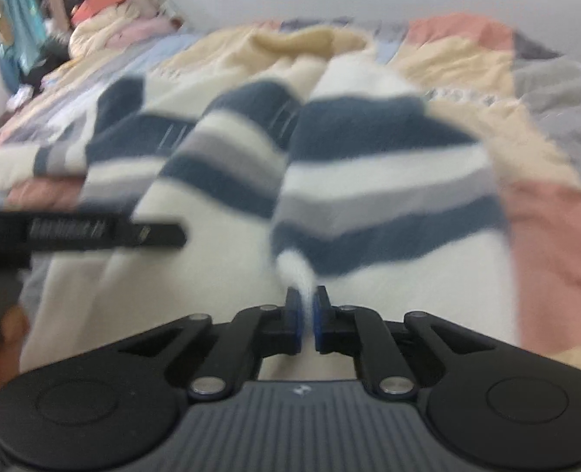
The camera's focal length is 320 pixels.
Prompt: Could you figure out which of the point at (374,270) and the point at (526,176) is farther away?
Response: The point at (526,176).

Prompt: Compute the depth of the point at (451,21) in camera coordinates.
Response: 19 inches.

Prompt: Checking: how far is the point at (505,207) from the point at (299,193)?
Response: 6 inches.

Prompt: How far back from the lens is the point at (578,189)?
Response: 8 inches.

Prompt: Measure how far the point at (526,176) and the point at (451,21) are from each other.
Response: 19 inches.

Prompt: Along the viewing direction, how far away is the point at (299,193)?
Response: 8 inches.

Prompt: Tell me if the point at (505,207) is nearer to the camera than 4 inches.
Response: No.

